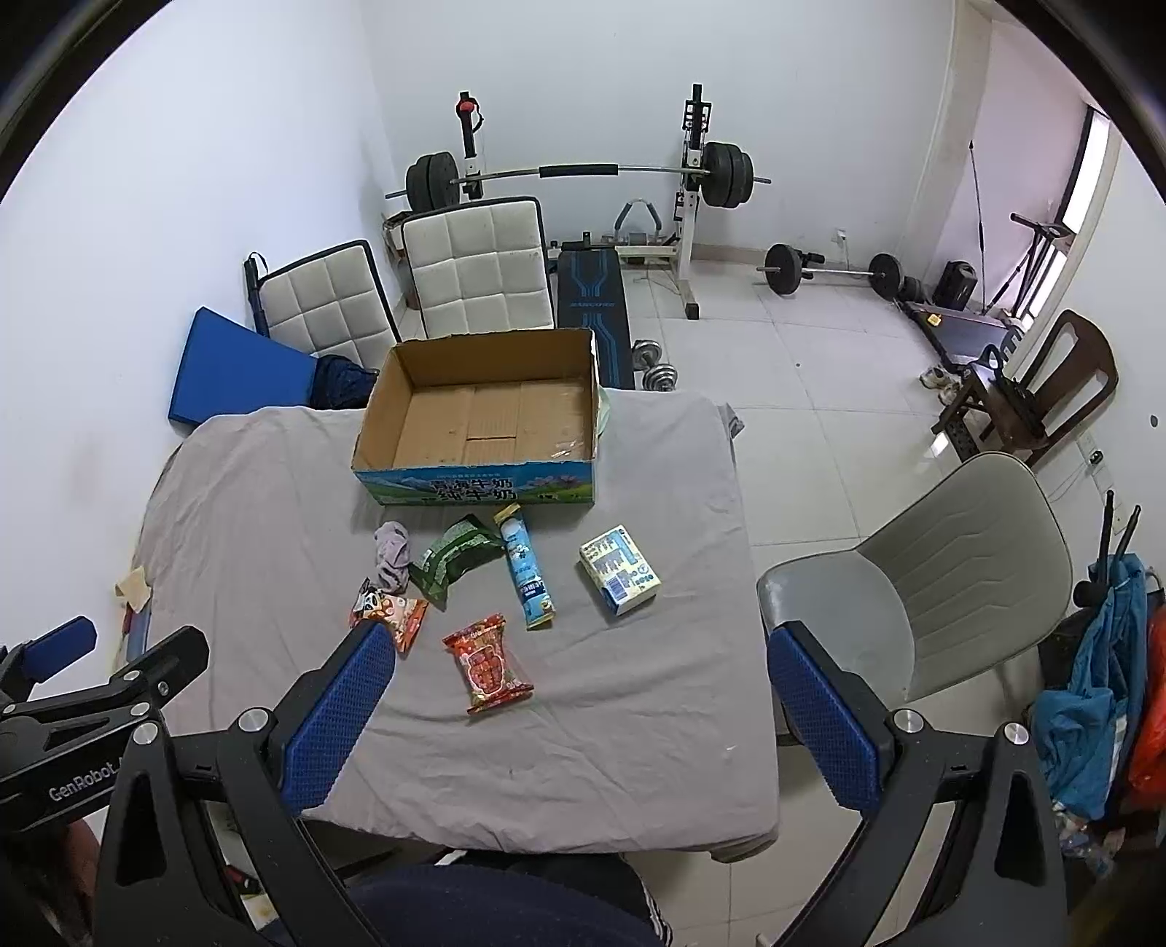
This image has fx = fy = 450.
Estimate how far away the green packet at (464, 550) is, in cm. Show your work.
Actual size: about 13.5 cm
Endpoints: (421, 591), (489, 528)
Size in pixels = sqrt((489 - 421)^2 + (591 - 528)^2) = 93 px
Depth = focal length * actual size / size in pixels = 450 * 13.5 / 93 = 65.3 cm
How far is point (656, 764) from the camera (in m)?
0.477
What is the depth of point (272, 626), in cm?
55.8
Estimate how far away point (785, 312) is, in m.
2.124
